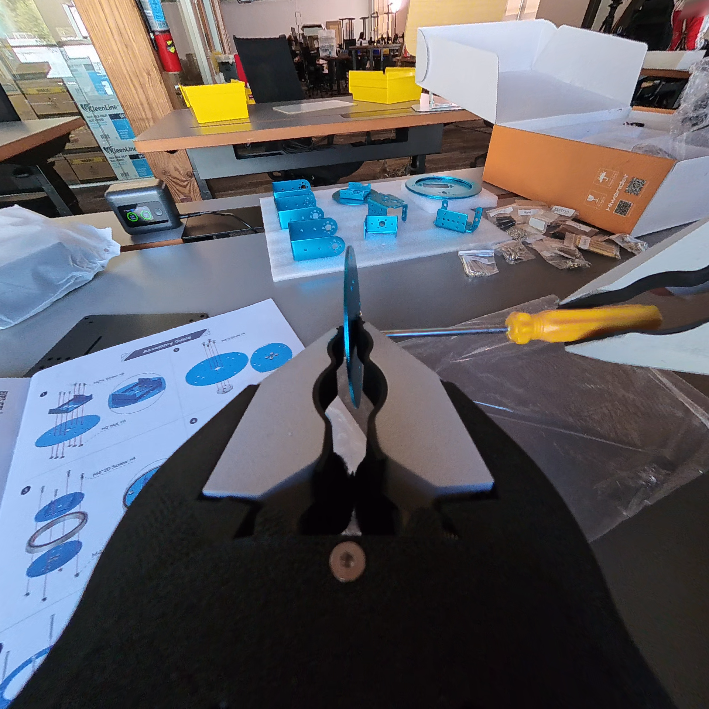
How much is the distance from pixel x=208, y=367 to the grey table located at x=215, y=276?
roughly 154 mm
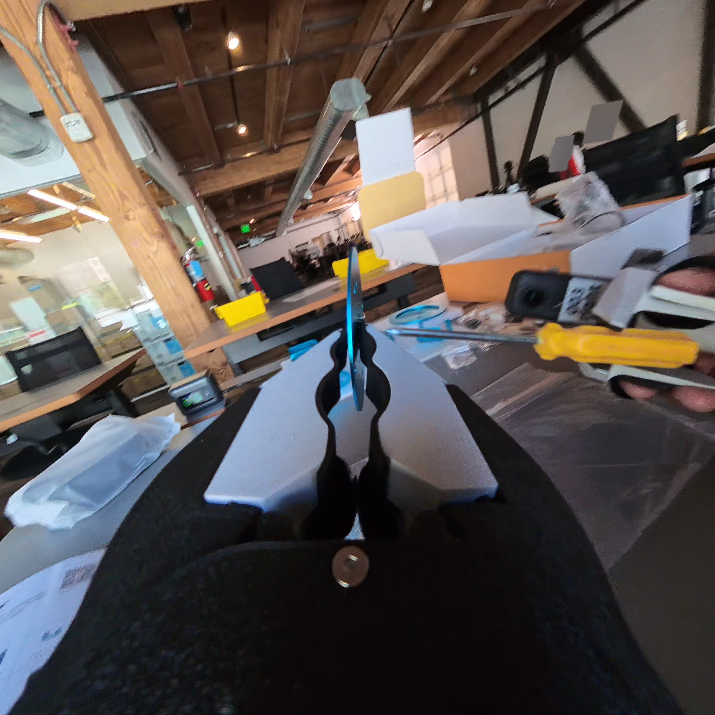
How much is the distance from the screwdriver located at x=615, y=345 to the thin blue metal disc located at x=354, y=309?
roughly 121 mm
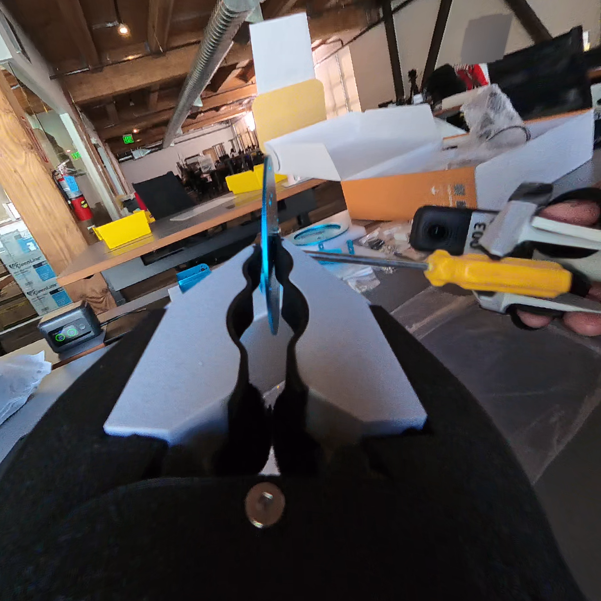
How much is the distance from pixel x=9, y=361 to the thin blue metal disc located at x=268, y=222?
roughly 482 mm
